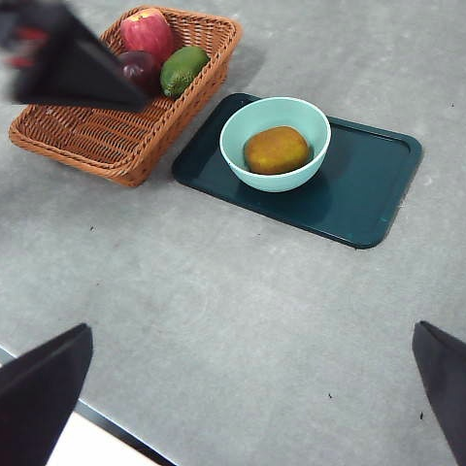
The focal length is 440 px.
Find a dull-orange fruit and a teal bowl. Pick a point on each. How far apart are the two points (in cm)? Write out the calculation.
Dull-orange fruit: pixel (276, 149), depth ≈ 47.4 cm
Teal bowl: pixel (281, 111), depth ≈ 50.8 cm
Offset in the image plane ≈ 5.2 cm
Depth offset = 50.8 - 47.4 = 3.4 cm
Total distance = √(offset in the image plane² + depth offset²) = √(5.2² + 3.4²) = 6.2 cm
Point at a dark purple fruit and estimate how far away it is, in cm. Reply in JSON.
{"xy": [140, 66], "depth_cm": 56.0}
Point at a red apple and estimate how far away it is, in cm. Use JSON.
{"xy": [149, 29], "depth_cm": 58.6}
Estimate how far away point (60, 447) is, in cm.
38.3
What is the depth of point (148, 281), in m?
0.46
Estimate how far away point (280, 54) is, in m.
0.64
